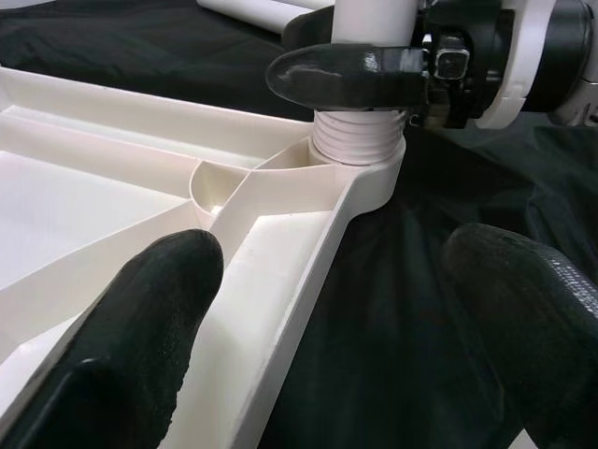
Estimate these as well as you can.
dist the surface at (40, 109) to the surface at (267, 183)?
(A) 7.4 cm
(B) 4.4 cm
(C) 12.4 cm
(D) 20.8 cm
D
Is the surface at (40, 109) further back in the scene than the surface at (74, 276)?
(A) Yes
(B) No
A
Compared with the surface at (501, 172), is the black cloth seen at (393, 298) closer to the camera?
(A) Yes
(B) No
A
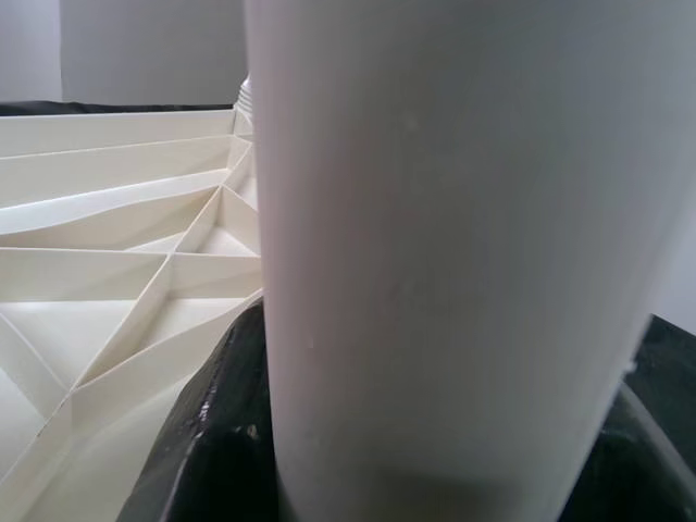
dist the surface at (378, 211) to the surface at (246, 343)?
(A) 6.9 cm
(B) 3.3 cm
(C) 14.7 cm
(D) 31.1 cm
B
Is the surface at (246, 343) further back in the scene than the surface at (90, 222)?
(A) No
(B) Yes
A
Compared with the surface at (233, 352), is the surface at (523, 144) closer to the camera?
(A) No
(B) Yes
B
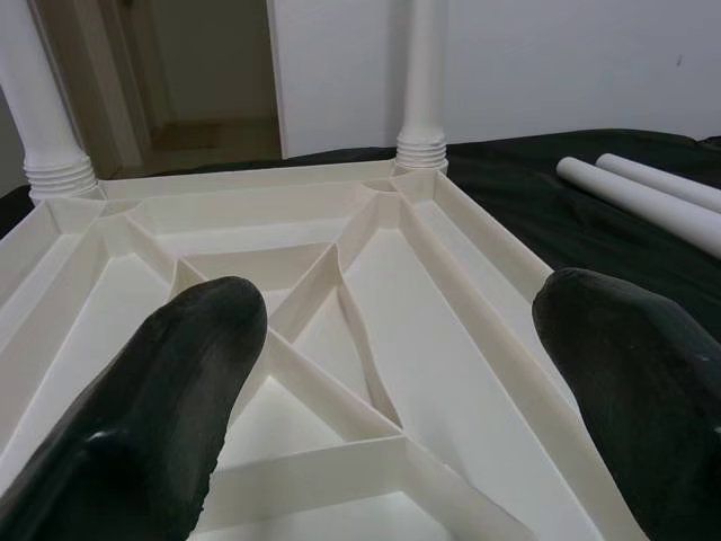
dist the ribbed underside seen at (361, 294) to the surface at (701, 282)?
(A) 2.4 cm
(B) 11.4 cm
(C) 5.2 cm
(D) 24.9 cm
D
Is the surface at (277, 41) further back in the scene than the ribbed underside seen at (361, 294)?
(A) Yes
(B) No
A
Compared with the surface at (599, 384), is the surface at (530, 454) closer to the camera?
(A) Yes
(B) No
B
